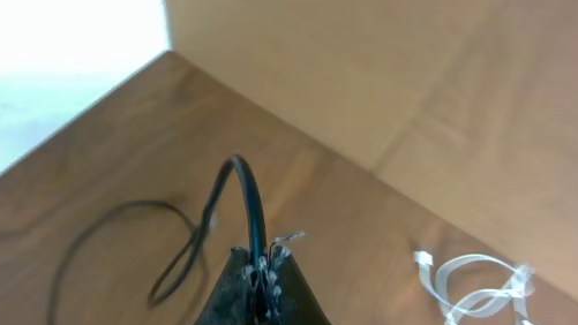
Prompt: What's the range from the camera to pixel (391, 92)?
Response: I'd estimate 45.4 centimeters.

Prompt: How far does pixel (99, 62) lie from the point of view of this shot?
Response: I'd estimate 52.0 centimeters.

Prompt: Can you tell me which is farther away, pixel (452, 47) or pixel (272, 181)?
Response: I'd go with pixel (272, 181).

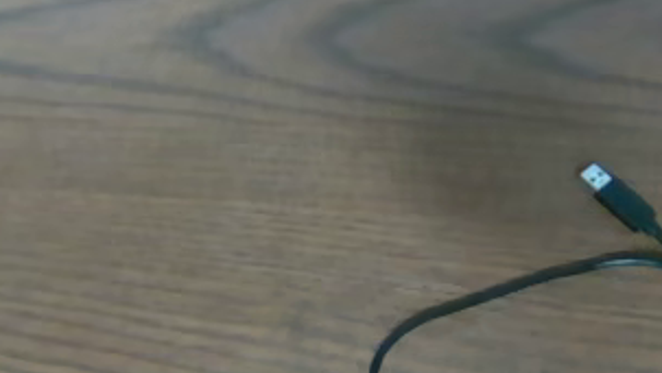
Prompt: What's the range from the camera to pixel (324, 321)?
Response: I'd estimate 38.5 centimeters.

Prompt: How far does pixel (448, 371) lie from the point of view of this shot?
Response: I'd estimate 36.7 centimeters.

Prompt: Can you tell me which is farther away, pixel (368, 365) or pixel (376, 20)?
Response: I'd go with pixel (376, 20).

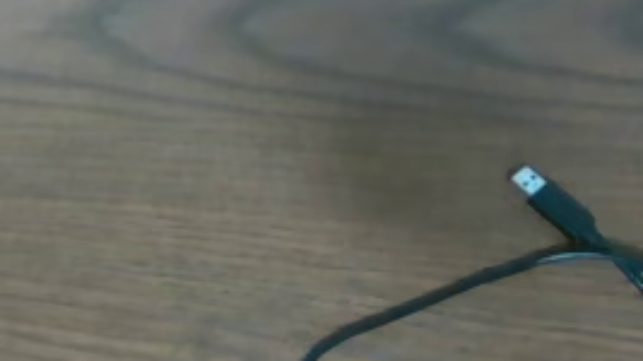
Prompt: What's the range from the camera to pixel (369, 97)?
Response: I'd estimate 42.4 centimeters.

Prompt: How far does pixel (37, 138) lie from the point of view of this shot?
Response: I'd estimate 42.4 centimeters.

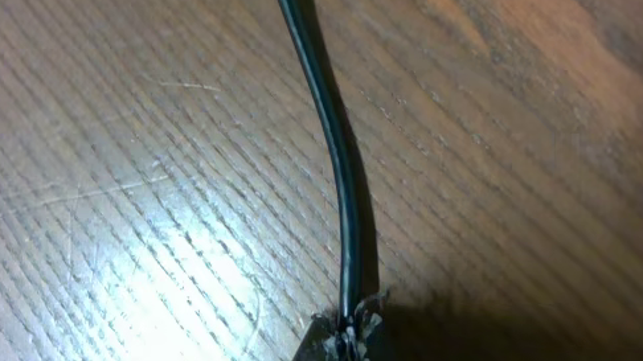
Prompt: What's the range from the camera to pixel (142, 311)?
Response: I'd estimate 11.0 centimeters.

Prompt: How far does pixel (218, 262) lie from the point of view of this shot?
Response: I'd estimate 10.7 centimeters.

